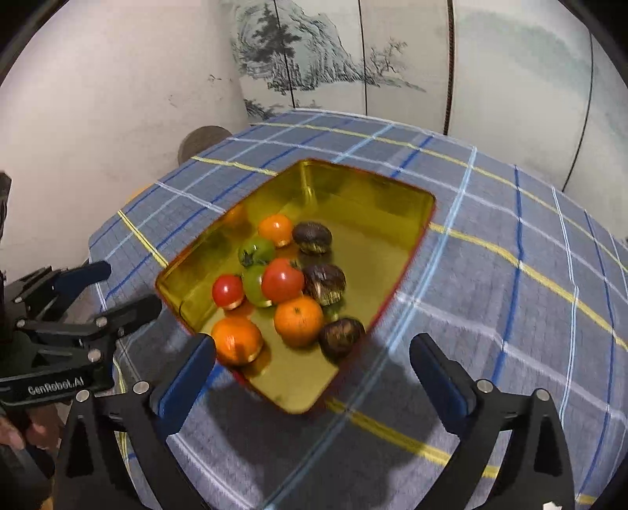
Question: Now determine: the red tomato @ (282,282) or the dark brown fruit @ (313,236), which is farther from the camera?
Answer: dark brown fruit

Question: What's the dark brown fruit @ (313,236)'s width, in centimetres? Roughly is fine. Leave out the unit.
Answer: 4

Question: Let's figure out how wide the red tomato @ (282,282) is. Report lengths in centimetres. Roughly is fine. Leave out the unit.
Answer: 3

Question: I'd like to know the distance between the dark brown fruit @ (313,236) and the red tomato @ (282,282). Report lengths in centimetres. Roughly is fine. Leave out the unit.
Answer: 7

